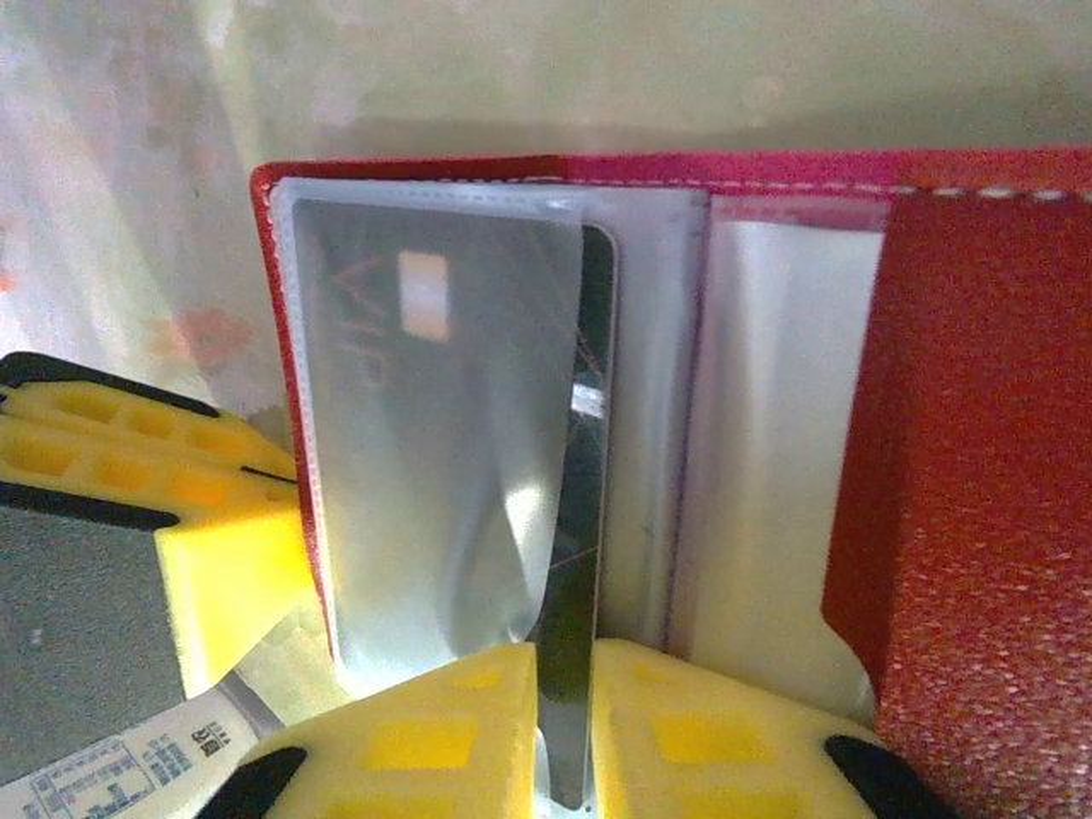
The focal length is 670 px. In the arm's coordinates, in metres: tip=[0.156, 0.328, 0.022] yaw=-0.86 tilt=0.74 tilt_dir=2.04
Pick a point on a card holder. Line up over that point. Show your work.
Card holder: at (973, 514)
Where the gripper would land: (563, 670)
Error right in the image: about 0.045 m
Error up in the image: about 0.035 m
Image right, in the arm's axes = (cos(yaw), sin(yaw)) = (cos(-0.86), sin(-0.86)) = (0.652, -0.758)
Image up, in the arm's axes = (-sin(yaw), cos(yaw)) = (0.758, 0.652)
Move = error right * image right + error up * image up = 0.045 * (0.652, -0.758) + 0.035 * (0.758, 0.652) = (0.056, -0.011) m
New position = tip + move = (0.156, 0.328) + (0.056, -0.011) = (0.212, 0.317) m
Length of the move = sqrt(0.056^2 + (-0.011)^2) = 0.057 m
Lined up before the move (within 0.02 m)? 0.057 >= 0.02, so no
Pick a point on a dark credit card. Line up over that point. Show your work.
Dark credit card: at (592, 393)
Where the gripper would land: (563, 670)
Error right in the image: about 0.005 m
Error up in the image: about 0.042 m
Image right, in the arm's axes = (cos(yaw), sin(yaw)) = (cos(-0.86), sin(-0.86)) = (0.652, -0.758)
Image up, in the arm's axes = (-sin(yaw), cos(yaw)) = (0.758, 0.652)
Move = error right * image right + error up * image up = 0.005 * (0.652, -0.758) + 0.042 * (0.758, 0.652) = (0.035, 0.024) m
New position = tip + move = (0.156, 0.328) + (0.035, 0.024) = (0.191, 0.352) m
Length of the move = sqrt(0.035^2 + 0.024^2) = 0.042 m
Lined up before the move (within 0.02 m)? 0.042 >= 0.02, so no
